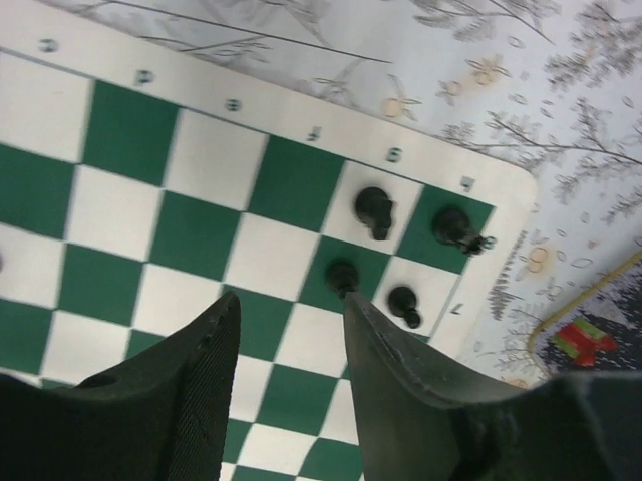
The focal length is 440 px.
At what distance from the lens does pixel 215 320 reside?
0.354 feet

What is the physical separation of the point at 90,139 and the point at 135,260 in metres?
0.057

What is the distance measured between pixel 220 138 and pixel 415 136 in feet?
0.280

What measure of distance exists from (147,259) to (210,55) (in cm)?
9.4

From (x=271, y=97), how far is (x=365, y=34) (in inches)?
1.81

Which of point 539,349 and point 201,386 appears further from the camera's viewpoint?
point 539,349

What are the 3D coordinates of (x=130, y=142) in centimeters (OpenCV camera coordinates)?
(-8.1, -4.2, 18.0)

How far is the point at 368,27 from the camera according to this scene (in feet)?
0.585

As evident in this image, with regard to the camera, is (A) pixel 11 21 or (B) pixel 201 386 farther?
(A) pixel 11 21

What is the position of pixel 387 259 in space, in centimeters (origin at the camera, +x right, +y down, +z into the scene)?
(3.2, 0.9, 21.2)

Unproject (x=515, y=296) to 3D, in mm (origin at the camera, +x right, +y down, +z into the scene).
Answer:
(100, 29, 229)

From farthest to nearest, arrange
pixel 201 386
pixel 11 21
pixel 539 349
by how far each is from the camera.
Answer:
pixel 539 349 → pixel 11 21 → pixel 201 386

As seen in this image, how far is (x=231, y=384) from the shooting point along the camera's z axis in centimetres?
12.3

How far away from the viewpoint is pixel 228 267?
0.204 meters

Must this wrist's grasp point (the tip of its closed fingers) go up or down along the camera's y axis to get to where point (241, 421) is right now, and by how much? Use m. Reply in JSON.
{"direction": "down", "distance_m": 0.079}

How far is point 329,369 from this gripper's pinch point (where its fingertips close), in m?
0.095

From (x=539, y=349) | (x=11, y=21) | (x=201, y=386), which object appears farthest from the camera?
(x=539, y=349)

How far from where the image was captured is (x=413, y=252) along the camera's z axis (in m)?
0.213

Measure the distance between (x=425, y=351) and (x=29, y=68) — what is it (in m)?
0.182

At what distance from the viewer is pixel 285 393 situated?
0.231 m

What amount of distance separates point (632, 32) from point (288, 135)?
0.500ft

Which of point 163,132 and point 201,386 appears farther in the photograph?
point 163,132

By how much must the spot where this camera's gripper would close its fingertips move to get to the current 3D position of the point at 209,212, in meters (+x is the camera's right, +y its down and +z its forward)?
(-0.041, -0.032, 0.046)

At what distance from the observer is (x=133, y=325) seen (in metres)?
0.209

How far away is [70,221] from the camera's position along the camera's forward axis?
0.188m

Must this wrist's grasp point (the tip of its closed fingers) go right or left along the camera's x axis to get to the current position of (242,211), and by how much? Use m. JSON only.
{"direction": "left", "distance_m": 0.026}

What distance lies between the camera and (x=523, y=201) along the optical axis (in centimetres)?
21.0
